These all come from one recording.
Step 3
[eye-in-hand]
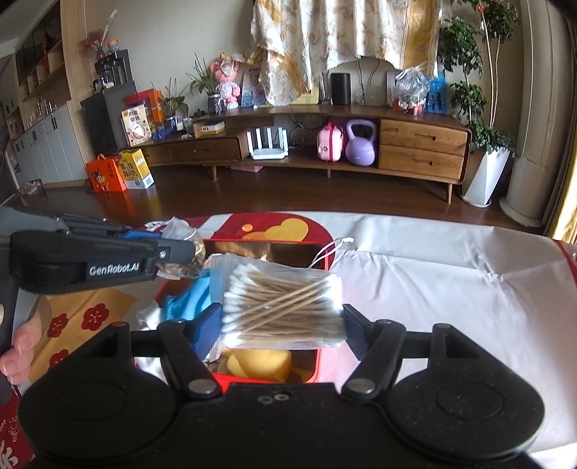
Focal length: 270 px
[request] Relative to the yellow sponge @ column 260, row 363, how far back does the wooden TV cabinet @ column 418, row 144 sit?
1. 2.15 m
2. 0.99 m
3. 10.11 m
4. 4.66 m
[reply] 2
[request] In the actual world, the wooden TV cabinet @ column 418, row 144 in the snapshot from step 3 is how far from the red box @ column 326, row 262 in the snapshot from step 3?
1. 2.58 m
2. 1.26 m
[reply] 2
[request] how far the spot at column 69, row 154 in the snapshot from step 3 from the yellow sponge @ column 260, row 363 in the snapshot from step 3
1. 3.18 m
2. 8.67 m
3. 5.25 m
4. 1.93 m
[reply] 1
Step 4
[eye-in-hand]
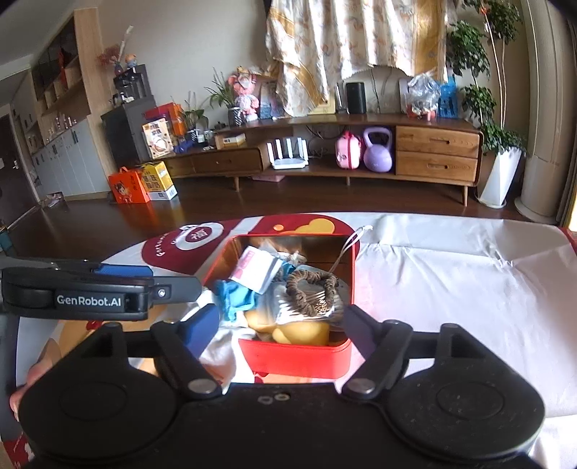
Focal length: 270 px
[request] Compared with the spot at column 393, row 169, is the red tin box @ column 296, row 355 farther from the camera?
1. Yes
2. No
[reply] 2
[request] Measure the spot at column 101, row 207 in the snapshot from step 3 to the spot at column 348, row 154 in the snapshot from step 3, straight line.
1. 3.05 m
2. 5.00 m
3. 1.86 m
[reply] 3
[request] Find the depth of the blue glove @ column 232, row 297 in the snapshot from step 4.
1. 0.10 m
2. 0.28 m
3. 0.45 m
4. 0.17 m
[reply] 2
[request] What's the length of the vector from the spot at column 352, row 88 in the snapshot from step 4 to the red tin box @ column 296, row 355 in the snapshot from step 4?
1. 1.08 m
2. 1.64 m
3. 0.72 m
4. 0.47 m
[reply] 2
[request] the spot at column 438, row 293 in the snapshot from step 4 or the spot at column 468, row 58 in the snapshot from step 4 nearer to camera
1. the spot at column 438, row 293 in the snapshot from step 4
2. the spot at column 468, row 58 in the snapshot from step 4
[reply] 1
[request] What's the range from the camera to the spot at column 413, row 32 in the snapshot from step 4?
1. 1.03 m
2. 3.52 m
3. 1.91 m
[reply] 1
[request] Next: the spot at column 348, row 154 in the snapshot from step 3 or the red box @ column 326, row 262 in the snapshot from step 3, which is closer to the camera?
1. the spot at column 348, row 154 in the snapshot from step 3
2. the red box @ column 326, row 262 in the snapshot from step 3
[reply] 2
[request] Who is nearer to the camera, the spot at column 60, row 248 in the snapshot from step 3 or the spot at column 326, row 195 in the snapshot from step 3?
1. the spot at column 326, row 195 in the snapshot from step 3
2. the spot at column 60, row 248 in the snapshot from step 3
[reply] 2
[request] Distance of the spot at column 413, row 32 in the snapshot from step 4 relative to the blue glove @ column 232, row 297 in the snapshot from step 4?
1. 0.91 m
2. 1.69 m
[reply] 2
